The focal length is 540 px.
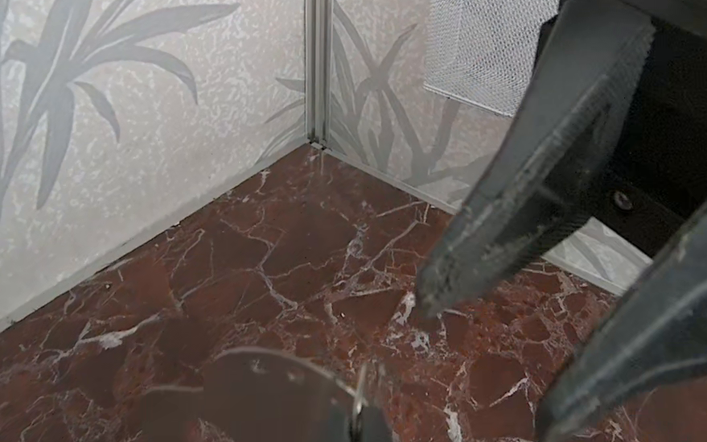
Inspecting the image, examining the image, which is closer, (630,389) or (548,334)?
(630,389)

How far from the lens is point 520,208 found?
0.123m

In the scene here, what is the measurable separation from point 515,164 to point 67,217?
0.689 meters

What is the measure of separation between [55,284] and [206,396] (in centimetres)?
27.6

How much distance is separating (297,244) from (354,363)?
19.3 centimetres

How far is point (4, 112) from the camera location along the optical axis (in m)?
0.570

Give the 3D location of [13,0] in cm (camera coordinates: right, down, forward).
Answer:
(-34.7, -21.0, 52.7)

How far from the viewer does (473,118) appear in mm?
808

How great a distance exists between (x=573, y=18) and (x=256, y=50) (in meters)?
0.761

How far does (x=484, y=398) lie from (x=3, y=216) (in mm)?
558

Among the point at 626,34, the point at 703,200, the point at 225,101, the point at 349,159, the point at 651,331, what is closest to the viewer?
the point at 651,331

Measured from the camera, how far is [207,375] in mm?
577

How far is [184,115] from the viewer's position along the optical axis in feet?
2.510

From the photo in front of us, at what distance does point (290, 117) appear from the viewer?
95.4cm

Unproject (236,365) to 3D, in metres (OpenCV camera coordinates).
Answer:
(-0.123, 0.137, 0.598)

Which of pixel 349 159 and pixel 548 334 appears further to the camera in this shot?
pixel 349 159

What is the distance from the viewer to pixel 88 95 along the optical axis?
636 mm

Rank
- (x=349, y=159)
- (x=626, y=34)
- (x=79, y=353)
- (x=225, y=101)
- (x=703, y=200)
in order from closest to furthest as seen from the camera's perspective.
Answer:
(x=626, y=34) → (x=703, y=200) → (x=79, y=353) → (x=225, y=101) → (x=349, y=159)

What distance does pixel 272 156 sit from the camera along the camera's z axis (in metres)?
0.915

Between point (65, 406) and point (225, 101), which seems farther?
point (225, 101)

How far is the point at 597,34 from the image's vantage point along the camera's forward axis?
12.2cm

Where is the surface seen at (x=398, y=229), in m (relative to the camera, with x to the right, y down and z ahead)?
(0.064, 0.007, 0.787)

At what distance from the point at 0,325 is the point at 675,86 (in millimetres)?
730
